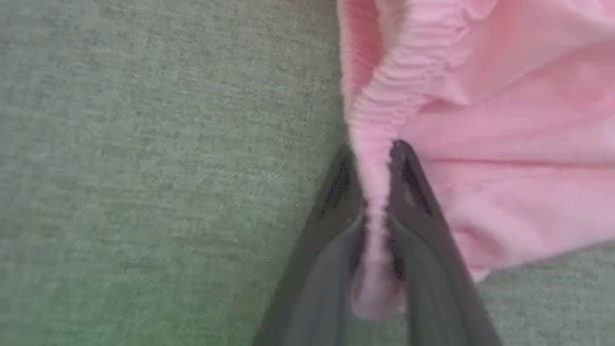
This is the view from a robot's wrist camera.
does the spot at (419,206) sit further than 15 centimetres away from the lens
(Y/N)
N.

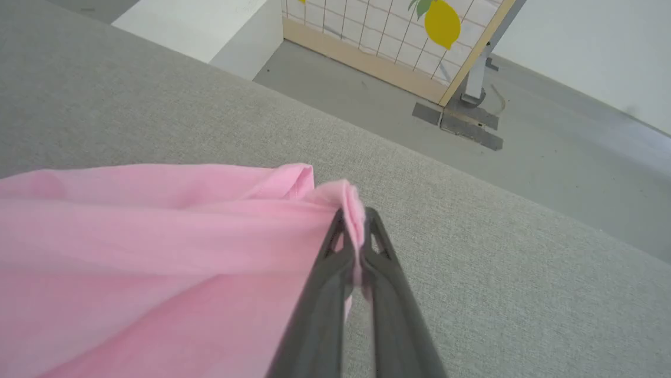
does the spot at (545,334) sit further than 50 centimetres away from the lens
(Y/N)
N.

